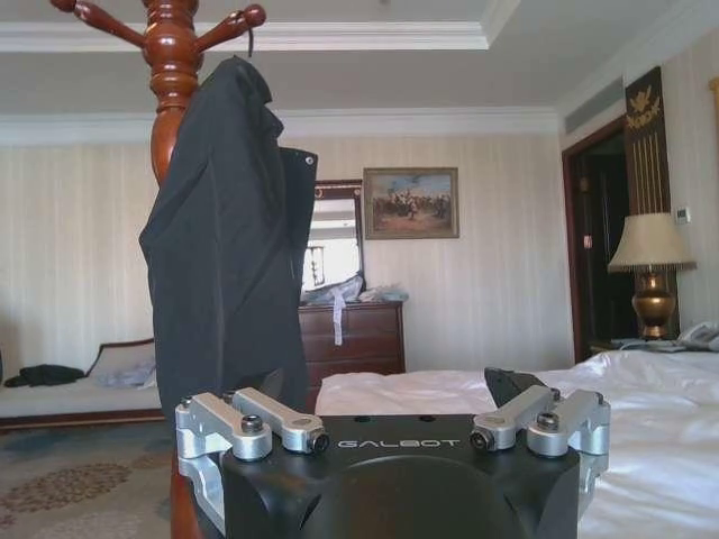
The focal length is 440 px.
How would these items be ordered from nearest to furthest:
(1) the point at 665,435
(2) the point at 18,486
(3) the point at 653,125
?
1. (1) the point at 665,435
2. (2) the point at 18,486
3. (3) the point at 653,125

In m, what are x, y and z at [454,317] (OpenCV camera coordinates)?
(0.800, 0.367, 3.828)

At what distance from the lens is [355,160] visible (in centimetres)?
381.7

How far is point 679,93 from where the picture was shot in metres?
2.617

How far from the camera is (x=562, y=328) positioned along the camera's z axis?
389.1 cm

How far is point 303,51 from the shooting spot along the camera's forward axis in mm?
2816

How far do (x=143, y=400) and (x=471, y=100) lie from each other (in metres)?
3.403

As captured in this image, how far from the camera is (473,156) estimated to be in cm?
390.0

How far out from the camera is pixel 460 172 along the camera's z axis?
3.884 m

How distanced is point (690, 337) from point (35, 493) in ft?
11.418

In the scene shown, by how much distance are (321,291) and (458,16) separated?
6.708ft

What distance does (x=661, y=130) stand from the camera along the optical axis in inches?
107.87

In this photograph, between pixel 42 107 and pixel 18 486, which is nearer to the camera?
pixel 18 486

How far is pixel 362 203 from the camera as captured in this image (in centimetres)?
379.3

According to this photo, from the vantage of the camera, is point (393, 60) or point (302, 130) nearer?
point (393, 60)

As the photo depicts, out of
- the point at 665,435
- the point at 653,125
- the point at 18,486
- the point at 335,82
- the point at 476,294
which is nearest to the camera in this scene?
the point at 665,435

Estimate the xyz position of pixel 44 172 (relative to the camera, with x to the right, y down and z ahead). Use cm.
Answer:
(-262.0, -84.6, 361.8)

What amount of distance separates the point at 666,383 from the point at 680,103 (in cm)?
204.3

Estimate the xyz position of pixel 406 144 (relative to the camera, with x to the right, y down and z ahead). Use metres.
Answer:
(0.387, -1.139, 3.858)

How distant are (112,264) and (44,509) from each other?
200.8 cm

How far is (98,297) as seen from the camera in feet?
11.806

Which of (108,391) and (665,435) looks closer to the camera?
(665,435)

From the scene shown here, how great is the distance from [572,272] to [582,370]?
2227 mm
